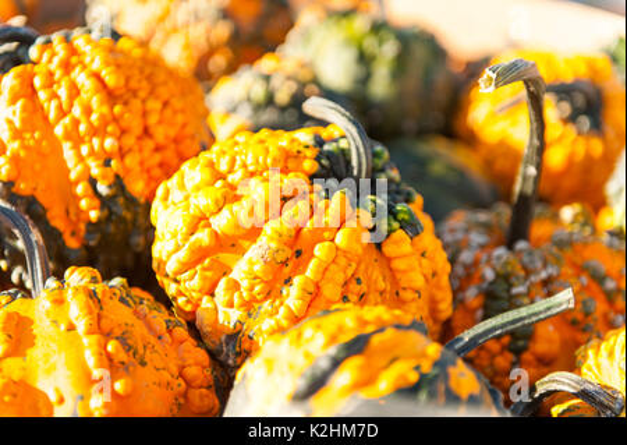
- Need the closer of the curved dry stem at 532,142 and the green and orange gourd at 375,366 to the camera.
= green and orange gourd
